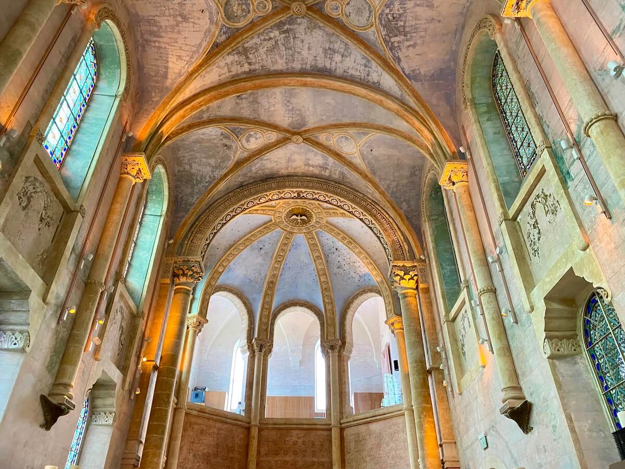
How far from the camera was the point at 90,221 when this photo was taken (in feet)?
30.1

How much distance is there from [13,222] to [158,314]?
6.79m

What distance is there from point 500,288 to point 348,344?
11.7 meters

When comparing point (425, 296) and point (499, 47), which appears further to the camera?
point (425, 296)

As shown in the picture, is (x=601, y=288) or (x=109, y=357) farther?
(x=109, y=357)

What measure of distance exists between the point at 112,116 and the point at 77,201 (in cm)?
228

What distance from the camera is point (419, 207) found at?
1564 cm

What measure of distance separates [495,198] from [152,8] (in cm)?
827

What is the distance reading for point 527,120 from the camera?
7988 millimetres

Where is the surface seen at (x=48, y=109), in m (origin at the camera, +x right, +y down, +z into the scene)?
(-4.03, -1.90, 7.52)

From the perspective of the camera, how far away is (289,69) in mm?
12930

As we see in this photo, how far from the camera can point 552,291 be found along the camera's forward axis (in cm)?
705

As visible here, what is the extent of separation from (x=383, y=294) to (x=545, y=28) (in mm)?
12906

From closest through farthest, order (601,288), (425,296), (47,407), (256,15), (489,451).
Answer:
(601,288) → (47,407) → (489,451) → (256,15) → (425,296)

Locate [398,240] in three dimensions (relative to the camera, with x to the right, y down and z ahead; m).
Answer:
(2.72, 0.19, 15.56)

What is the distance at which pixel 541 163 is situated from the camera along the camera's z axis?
7.45m

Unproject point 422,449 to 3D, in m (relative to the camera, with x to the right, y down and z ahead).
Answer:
(2.76, 5.41, 12.41)

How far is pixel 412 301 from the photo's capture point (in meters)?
14.5

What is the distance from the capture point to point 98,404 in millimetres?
10414

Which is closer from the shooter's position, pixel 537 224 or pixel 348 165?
pixel 537 224

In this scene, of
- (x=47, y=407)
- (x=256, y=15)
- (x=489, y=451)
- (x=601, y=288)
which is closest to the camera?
(x=601, y=288)

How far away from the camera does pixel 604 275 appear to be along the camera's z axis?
5770mm

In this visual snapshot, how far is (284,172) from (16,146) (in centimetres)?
1041
